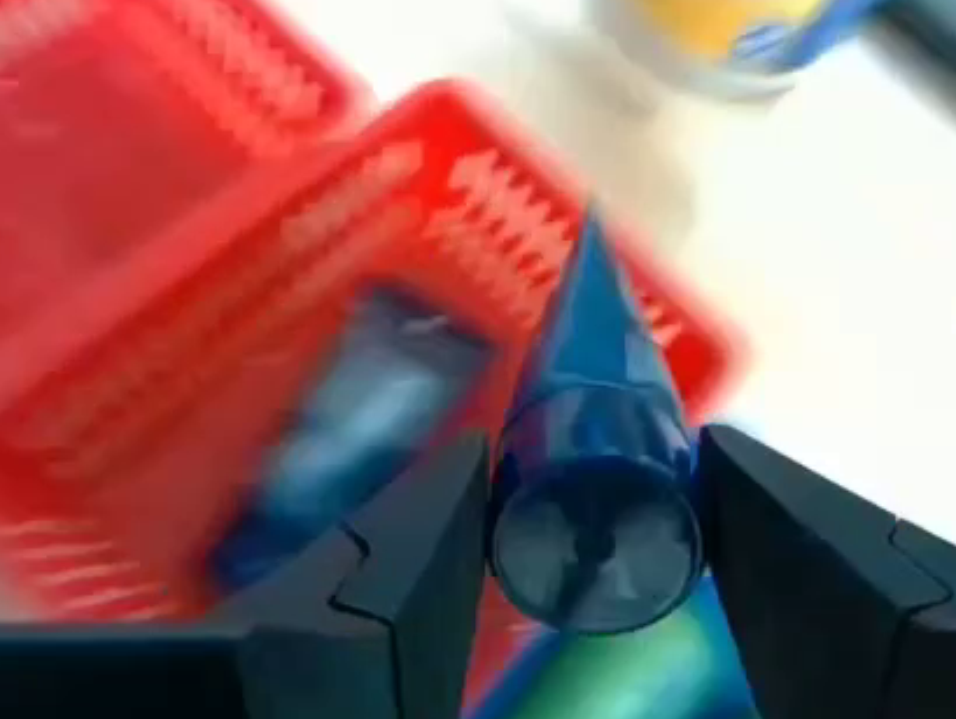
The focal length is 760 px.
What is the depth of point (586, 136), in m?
0.286
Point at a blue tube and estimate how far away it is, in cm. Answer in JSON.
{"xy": [595, 531], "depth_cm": 9.1}
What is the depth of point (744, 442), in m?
0.098
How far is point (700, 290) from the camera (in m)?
0.275
